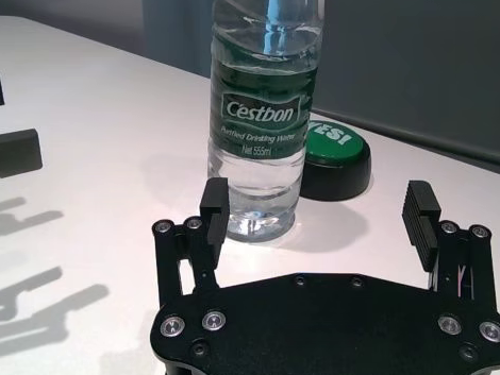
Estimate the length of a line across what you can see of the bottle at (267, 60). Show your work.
Real span: about 5.5 cm
Edges: (212, 57), (318, 63)
Apparent span = sqrt((318 - 212)^2 + (63 - 57)^2) = 106 px
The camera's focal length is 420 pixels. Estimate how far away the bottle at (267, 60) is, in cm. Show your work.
Depth = focal length * real span / apparent span = 420 * 5.5 / 106 = 21.8 cm
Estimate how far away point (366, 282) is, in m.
0.11
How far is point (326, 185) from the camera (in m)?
0.31
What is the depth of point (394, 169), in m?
0.37
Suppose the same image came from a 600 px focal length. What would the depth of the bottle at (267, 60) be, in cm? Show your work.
Depth = focal length * real span / apparent span = 600 * 5.5 / 106 = 31.1 cm
